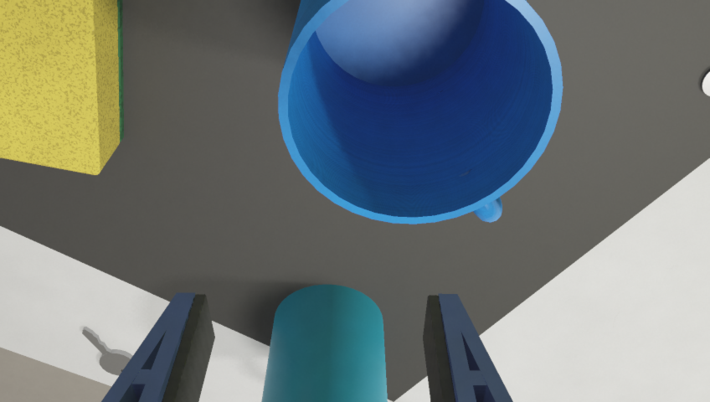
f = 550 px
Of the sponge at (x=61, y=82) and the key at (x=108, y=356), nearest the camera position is the sponge.
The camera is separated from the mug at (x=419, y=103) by 268 millimetres.
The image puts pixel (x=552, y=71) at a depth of 165 millimetres.
